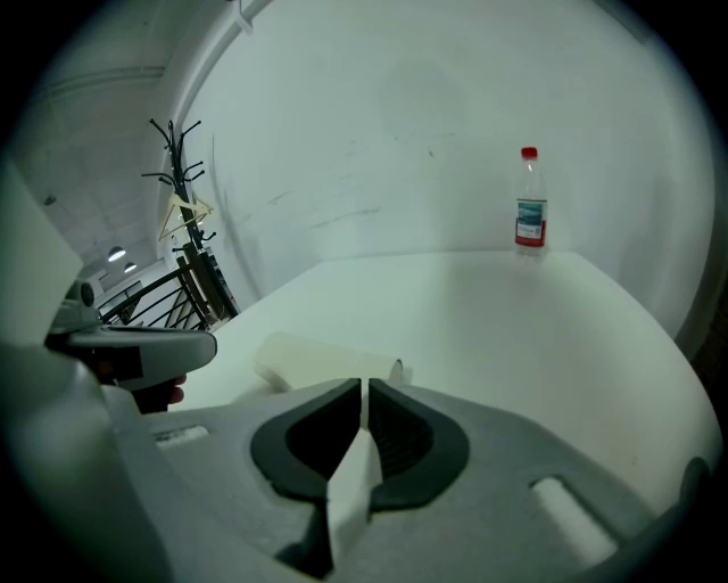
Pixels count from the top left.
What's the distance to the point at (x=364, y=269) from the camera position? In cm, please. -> Maybe 46.2 centimetres.
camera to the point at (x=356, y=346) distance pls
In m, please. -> Its depth is about 0.223 metres.
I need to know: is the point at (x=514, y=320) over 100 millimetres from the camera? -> yes
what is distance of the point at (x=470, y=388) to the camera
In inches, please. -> It's 5.3 inches away.
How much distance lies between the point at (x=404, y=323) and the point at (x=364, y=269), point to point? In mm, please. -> Best guess: 253 millimetres.
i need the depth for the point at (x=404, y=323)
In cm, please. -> Estimated at 23.8 centimetres.
